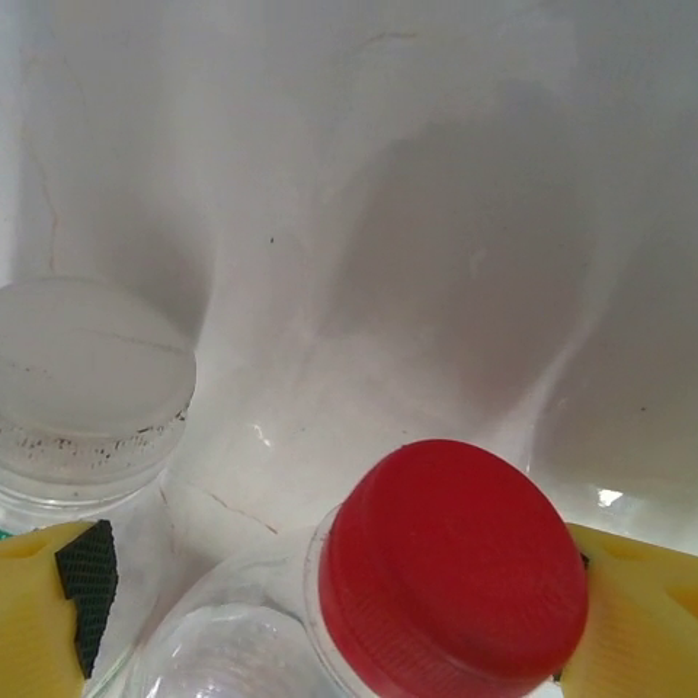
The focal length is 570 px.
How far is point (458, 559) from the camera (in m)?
0.07
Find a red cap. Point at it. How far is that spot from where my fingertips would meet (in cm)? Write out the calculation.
Where the fingertips would meet: pixel (325, 553), depth ≈ 9.4 cm
Red cap: pixel (454, 592), depth ≈ 6.4 cm
Forward = object depth - fingertip depth = 6.4 - 9.4 = -3.0 cm
Right of the fingertips ≈ 1.4 cm
Down from the fingertips ≈ -0.6 cm
Distance = sqrt(forward^2 + right^2 + down^2) = sqrt((-3.0)^2 + 1.4^2 + (-0.6)^2) = 3.4 cm
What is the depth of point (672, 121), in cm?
6.8
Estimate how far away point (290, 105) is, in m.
0.09
